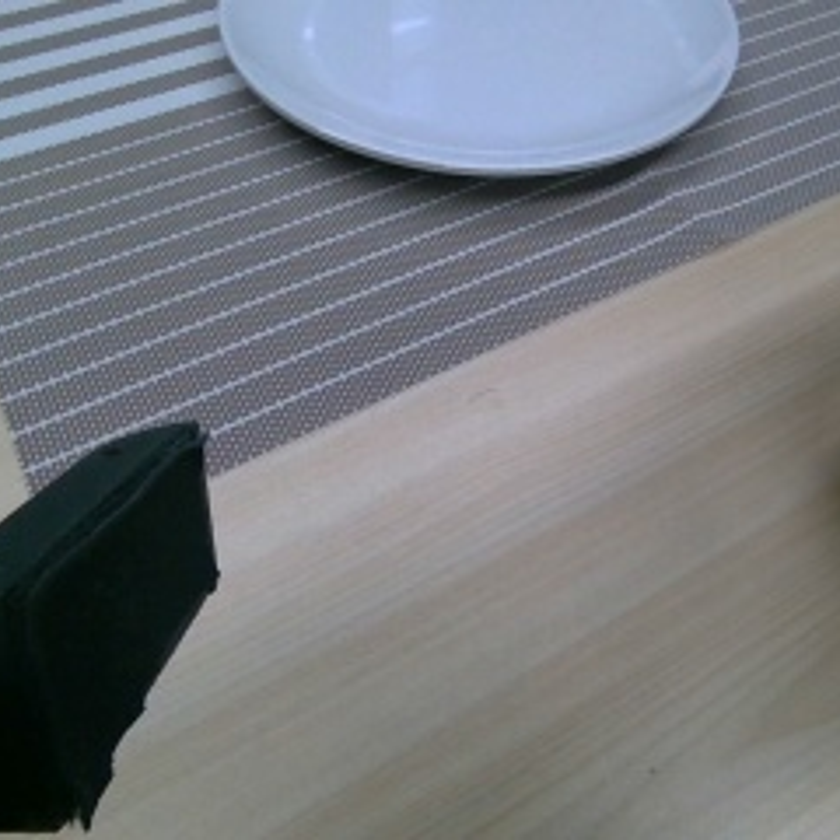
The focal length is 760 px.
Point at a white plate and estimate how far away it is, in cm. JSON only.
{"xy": [453, 85], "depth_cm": 28.7}
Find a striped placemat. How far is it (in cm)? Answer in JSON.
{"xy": [232, 278], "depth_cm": 23.8}
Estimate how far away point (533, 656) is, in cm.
18.2
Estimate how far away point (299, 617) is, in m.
0.18
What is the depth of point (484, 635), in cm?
18.4
